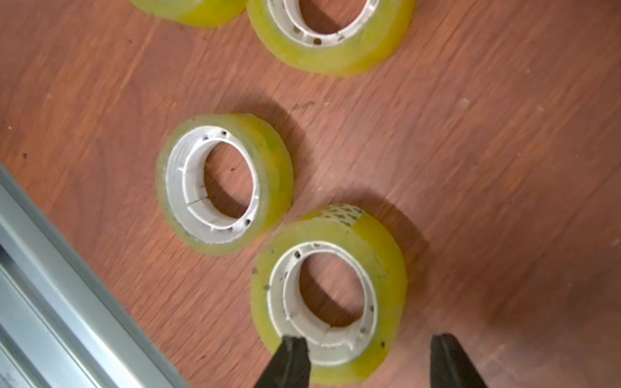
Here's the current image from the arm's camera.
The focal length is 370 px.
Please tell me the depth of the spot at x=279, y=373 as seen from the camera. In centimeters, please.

Close to 8.6 cm.

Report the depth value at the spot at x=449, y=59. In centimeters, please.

That's 10.2 cm.

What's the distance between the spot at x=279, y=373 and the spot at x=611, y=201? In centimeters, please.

9.7 cm or so.

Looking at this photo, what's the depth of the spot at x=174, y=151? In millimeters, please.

That's 129 mm.

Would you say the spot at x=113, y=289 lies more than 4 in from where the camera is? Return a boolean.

True

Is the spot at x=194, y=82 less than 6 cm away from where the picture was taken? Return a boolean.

False

